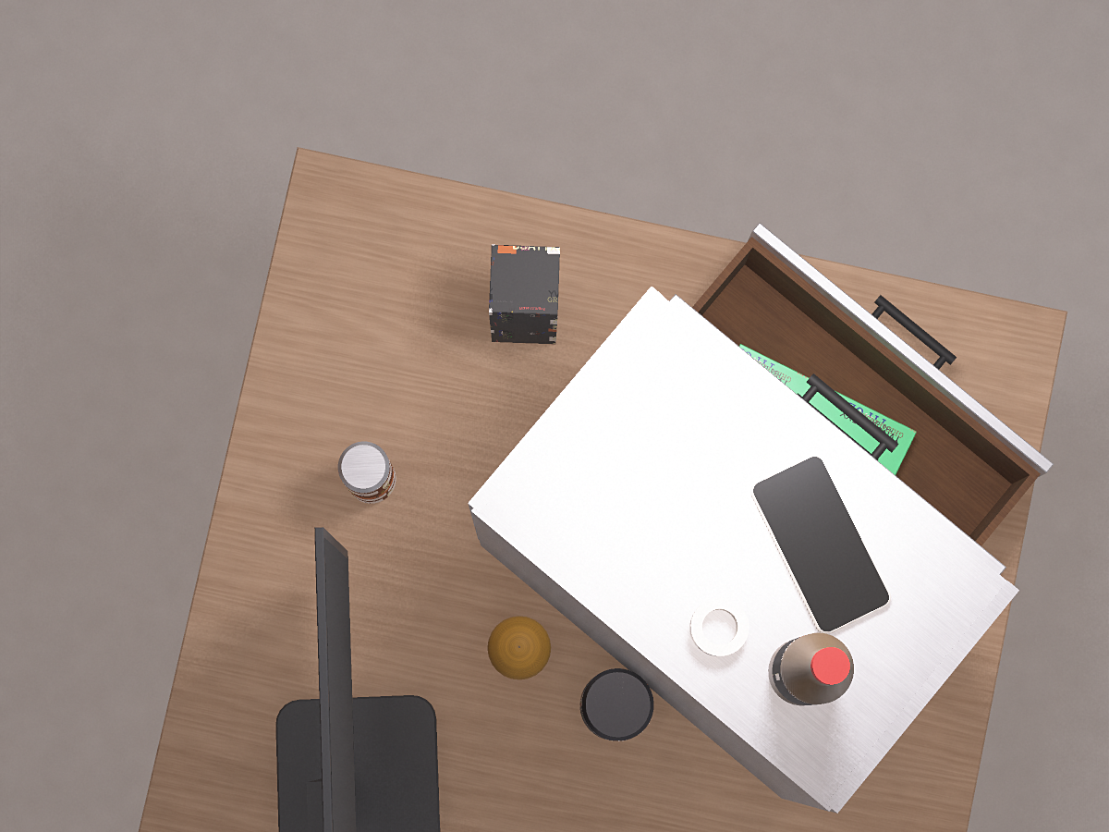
Operator: I'd like the distance from the camera to the box at <524, 294>. Give it in cm. Just the number.
Robot: 259
Operator: I'd like the distance from the camera to the bottle at <811, 669>. Give it in cm. Just the number.
Robot: 209
Operator: I'd like the distance from the camera to the can at <367, 472>. Give it in cm. Just the number.
Robot: 263
Operator: I'd like the distance from the camera to the spot at pixel <809, 333>. Give it in cm. Just the number.
Robot: 277
Operator: I'd like the distance from the camera to the spot at pixel <826, 248>. Give it in cm. Just the number.
Robot: 375
